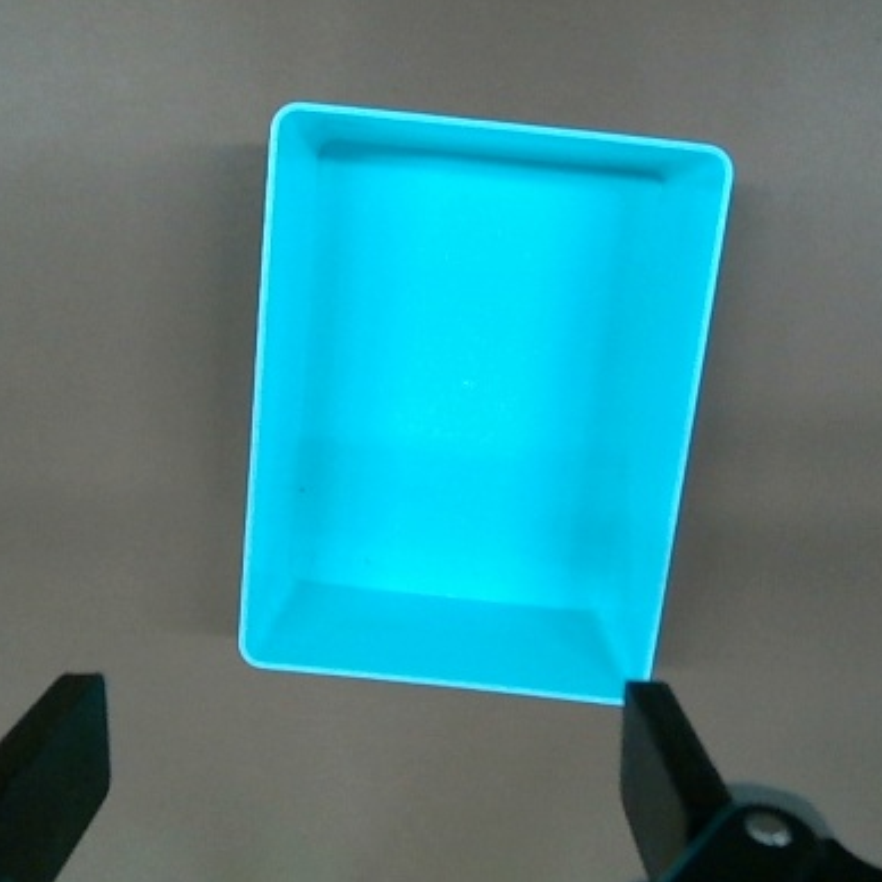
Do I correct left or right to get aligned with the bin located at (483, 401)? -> Right, no doubt.
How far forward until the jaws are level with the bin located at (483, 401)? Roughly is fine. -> 41 cm.
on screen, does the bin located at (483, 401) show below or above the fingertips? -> The bin located at (483, 401) appears above the fingertips in the 2D image.
